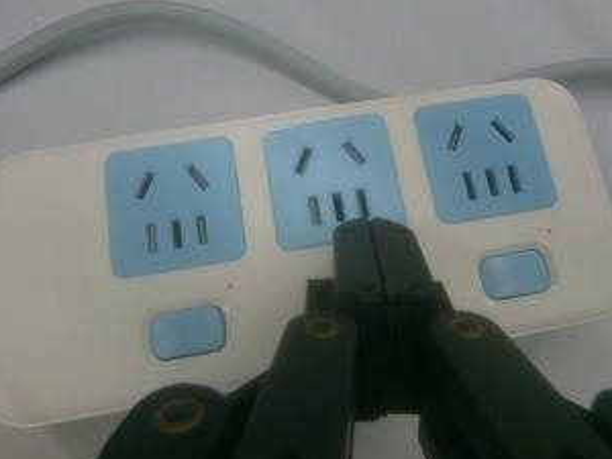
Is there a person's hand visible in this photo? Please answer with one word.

No

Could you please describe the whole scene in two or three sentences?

A white power strip with three blue socket panels and two blue buttons lies on a pale surface, with a grey cable running behind it. A dark gripper reaches in from the bottom of the view, its closed fingertips in front of the middle socket panel.

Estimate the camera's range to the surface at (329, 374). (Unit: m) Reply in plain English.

The surface at (329, 374) sits about 0.062 metres away.

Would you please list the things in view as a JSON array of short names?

["power strip", "grey cable", "robot gripper", "pale surface"]

